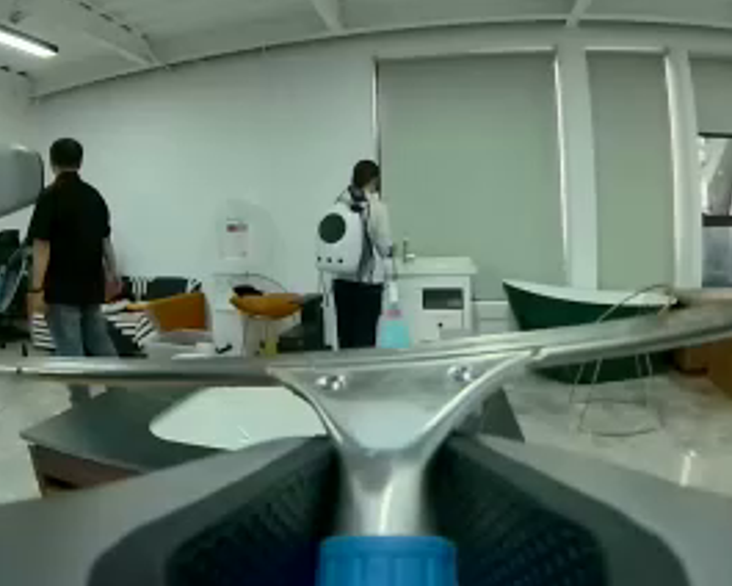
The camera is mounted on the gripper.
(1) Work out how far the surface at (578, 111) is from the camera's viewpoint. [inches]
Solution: Looks like 112.5 in.
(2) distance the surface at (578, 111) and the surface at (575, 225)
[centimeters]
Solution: About 91.6 cm, straight-line.
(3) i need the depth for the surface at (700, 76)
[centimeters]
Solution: Depth: 263.9 cm.
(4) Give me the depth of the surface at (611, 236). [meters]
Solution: The depth is 3.016 m.
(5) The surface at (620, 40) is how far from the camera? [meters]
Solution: Estimated at 2.664 m.
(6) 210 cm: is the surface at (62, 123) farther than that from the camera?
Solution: yep
